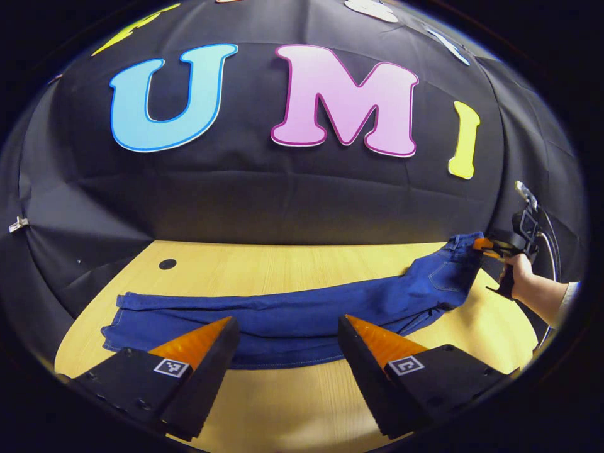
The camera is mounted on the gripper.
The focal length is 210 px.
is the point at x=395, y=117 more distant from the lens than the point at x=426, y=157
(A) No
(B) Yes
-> A
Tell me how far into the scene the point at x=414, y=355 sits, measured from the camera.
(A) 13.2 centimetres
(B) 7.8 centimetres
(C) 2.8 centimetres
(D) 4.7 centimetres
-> B
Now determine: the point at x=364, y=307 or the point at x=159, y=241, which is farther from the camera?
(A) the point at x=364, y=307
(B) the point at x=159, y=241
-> B
